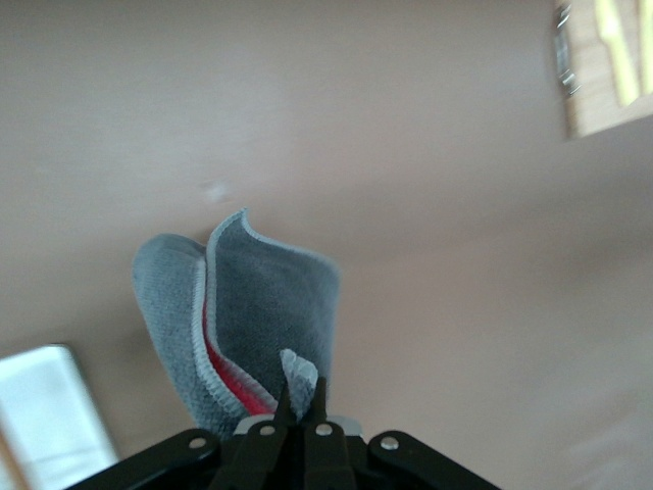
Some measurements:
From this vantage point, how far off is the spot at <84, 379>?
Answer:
Estimated at 16.6 inches.
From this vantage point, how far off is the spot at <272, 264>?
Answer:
Estimated at 8.9 inches.
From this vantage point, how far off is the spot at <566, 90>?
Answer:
Estimated at 21.8 inches.
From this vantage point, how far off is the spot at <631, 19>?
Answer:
Estimated at 22.2 inches.
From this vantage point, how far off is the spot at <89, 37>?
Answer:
Estimated at 14.7 inches.
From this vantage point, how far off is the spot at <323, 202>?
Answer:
Estimated at 18.6 inches.
